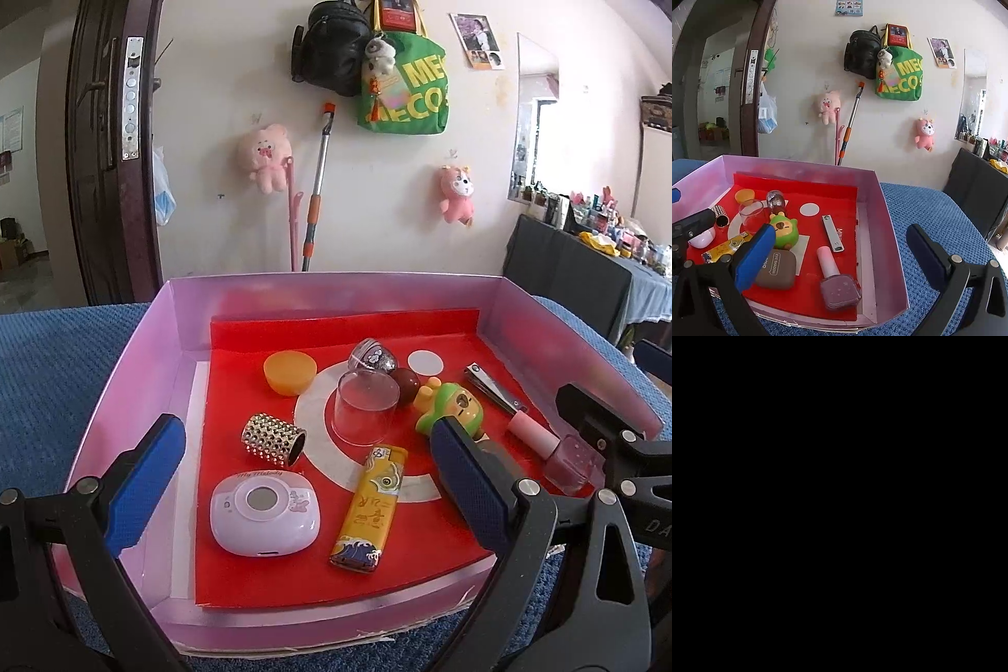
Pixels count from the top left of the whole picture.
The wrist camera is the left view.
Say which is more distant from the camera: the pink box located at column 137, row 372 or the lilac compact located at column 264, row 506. pink box
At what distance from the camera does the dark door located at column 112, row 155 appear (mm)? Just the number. 374
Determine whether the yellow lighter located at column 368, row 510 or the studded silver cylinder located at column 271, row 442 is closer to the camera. yellow lighter
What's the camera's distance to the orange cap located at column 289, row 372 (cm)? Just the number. 22.0
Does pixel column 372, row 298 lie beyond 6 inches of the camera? yep
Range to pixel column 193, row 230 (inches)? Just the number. 41.6
